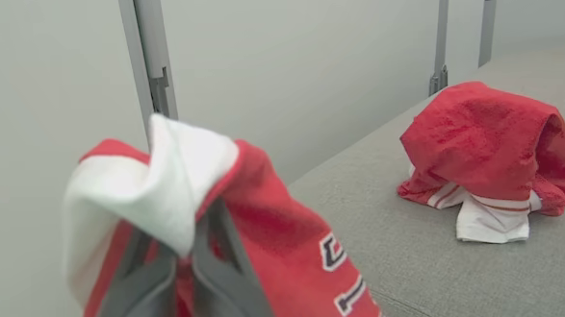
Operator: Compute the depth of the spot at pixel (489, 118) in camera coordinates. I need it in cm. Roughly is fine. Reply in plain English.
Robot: The spot at pixel (489, 118) has a depth from the camera of 51 centimeters.
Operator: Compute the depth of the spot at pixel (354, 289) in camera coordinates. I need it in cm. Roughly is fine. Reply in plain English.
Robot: The spot at pixel (354, 289) has a depth from the camera of 13 centimeters.
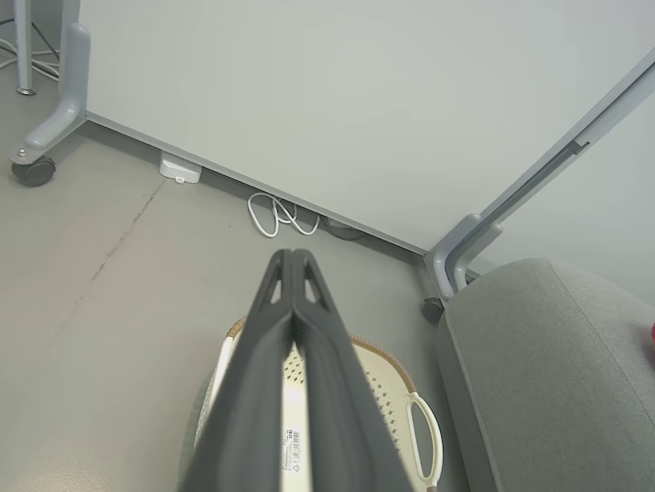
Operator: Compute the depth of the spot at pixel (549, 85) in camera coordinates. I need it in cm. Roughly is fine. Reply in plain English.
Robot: The spot at pixel (549, 85) has a depth from the camera of 66 centimeters.
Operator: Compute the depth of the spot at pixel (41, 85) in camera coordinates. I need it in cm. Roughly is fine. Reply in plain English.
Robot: The spot at pixel (41, 85) has a depth from the camera of 75 centimeters.
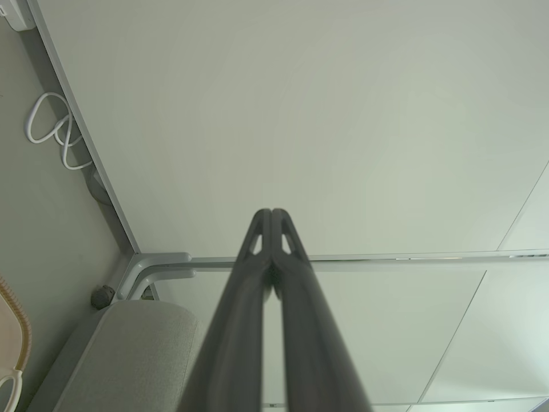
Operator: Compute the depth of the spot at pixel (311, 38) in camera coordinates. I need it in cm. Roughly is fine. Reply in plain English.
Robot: The spot at pixel (311, 38) has a depth from the camera of 55 centimeters.
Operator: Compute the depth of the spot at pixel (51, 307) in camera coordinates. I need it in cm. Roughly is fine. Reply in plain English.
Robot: The spot at pixel (51, 307) has a depth from the camera of 66 centimeters.
